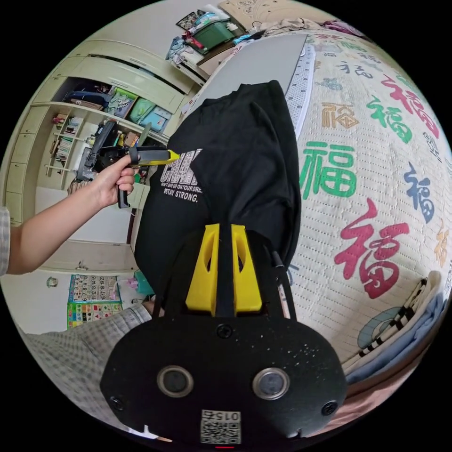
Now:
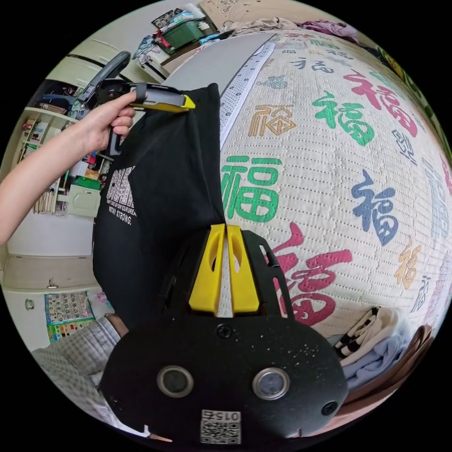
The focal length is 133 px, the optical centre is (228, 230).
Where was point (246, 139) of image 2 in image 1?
[321, 129]
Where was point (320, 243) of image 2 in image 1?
[388, 216]
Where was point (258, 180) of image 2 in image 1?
[338, 162]
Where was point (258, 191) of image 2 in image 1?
[339, 171]
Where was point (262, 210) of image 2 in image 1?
[344, 187]
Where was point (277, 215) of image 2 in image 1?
[356, 191]
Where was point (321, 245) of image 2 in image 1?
[389, 218]
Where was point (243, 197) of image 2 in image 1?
[326, 175]
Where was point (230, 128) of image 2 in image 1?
[304, 119]
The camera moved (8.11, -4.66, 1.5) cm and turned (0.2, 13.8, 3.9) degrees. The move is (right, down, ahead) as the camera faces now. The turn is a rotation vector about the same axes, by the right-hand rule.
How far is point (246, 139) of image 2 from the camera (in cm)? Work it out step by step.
Same point in image 1: (321, 129)
Lens distortion: too large to triangulate
Depth ≈ 18.0 cm
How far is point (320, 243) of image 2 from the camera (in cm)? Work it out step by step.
Same point in image 1: (388, 216)
Lens distortion: too large to triangulate
Depth ≈ 12.9 cm
